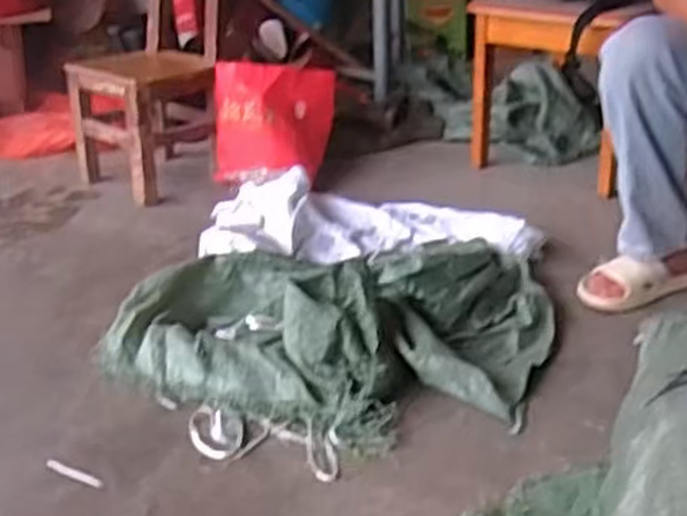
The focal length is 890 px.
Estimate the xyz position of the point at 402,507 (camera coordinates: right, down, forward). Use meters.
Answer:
(0.083, 0.348, 1.254)

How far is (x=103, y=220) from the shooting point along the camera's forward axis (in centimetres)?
230.4

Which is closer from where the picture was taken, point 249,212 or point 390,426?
point 390,426

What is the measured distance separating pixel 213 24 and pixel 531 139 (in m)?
1.026

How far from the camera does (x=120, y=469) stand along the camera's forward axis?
1.356 m

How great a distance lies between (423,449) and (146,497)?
0.418 meters

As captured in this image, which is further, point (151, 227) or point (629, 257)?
point (151, 227)

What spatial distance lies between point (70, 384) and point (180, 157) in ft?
4.358

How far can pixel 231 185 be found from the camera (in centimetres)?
238.4

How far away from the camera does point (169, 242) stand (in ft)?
7.060

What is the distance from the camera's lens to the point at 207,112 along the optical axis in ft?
8.374

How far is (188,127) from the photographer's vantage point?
2.682 metres

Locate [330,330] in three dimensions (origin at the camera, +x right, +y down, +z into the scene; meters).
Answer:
(-0.022, 0.115, 1.428)

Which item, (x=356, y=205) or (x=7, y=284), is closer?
(x=7, y=284)

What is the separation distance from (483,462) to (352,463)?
19.4cm

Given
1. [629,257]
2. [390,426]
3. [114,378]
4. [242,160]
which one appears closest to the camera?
[390,426]

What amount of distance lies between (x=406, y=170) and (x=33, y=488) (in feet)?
5.597

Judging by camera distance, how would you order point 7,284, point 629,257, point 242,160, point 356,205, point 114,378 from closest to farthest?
point 114,378 → point 629,257 → point 7,284 → point 356,205 → point 242,160

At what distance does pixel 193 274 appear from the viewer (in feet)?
5.639

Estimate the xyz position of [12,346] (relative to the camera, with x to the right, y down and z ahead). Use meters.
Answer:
(-0.637, 0.170, 1.708)

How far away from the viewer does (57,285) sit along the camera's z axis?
1.955 m

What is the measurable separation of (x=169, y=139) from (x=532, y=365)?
158.1cm

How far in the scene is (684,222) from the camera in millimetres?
1751
